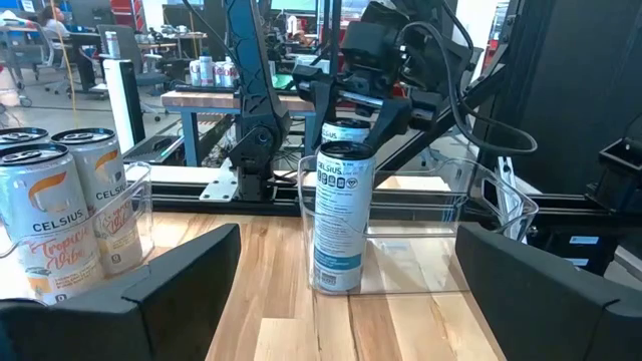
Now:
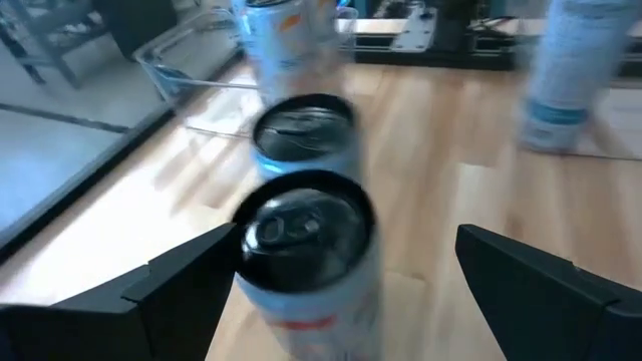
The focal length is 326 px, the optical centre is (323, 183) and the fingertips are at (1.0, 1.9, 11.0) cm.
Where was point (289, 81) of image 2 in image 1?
[50, 245]
